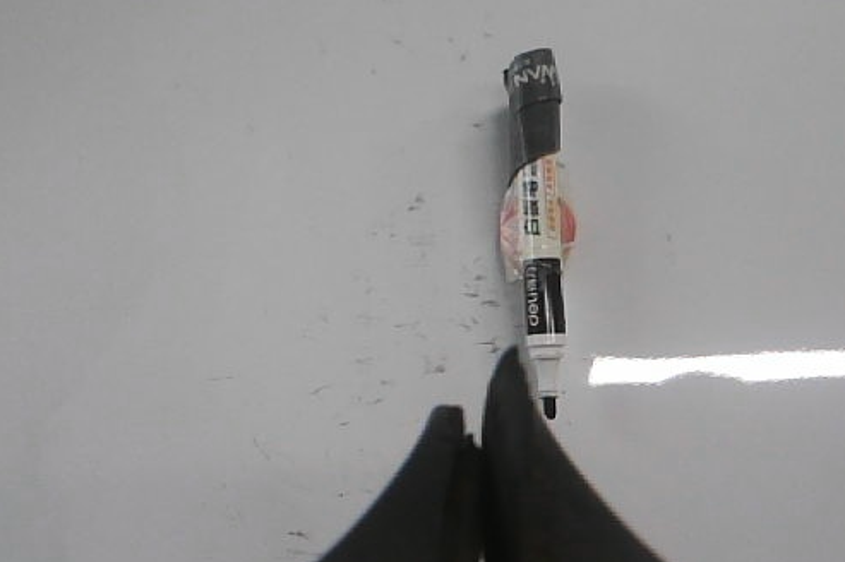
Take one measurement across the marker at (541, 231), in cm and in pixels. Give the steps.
Real size ≈ 13.8 cm
Opposite edges: (526, 53), (557, 410)
Size in pixels = √((557 − 526)² + (410 − 53)²) = 358 px
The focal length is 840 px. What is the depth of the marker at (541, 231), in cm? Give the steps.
Depth = focal length × real size / size in pixels = 840 × 13.8 / 358 = 32.4 cm
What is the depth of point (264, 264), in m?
0.341
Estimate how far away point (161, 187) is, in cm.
34.9
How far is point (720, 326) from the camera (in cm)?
32.9
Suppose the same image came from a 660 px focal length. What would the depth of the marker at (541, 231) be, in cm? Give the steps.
Depth = focal length × real size / size in pixels = 660 × 13.8 / 358 = 25.4 cm
